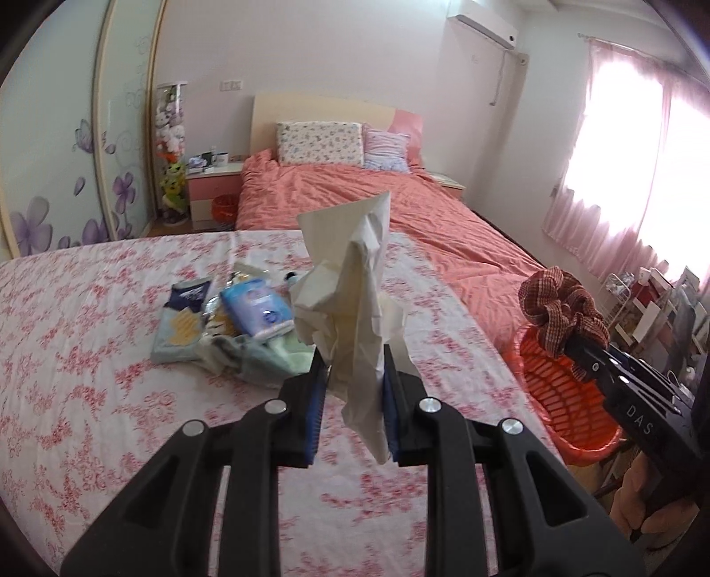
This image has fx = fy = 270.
The scrunchie near (x=559, y=306): more than 26 centimetres from the lens or not?
No
depth of the blue tissue pack near (x=258, y=311)
Measure in cm.
25.2
Tell me how far into the scene the point at (x=267, y=156) sits, measured from the camera. Measure in cm.
170.4
Please report the distance between the lens and the basket near (x=559, y=400). Measure in cm.
41.2
What's the depth to the wrapper near (x=184, y=320)? Measure in cm.
24.4
